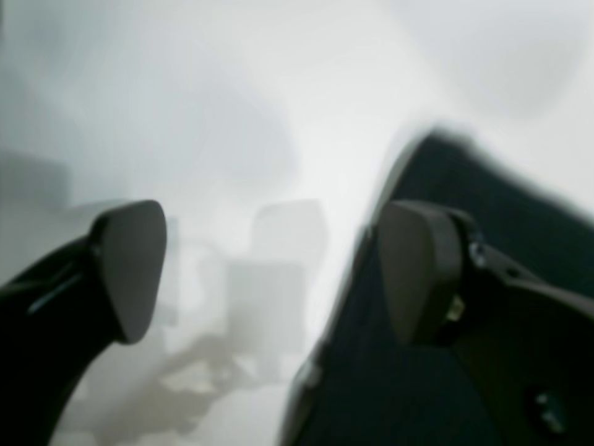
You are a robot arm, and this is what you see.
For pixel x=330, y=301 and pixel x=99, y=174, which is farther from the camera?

pixel x=330, y=301

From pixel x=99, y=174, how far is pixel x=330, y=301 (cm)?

12.7 cm

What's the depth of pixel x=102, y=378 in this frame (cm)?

15.4 cm

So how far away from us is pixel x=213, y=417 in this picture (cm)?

16.5 cm

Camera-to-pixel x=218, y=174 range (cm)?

15.9 cm

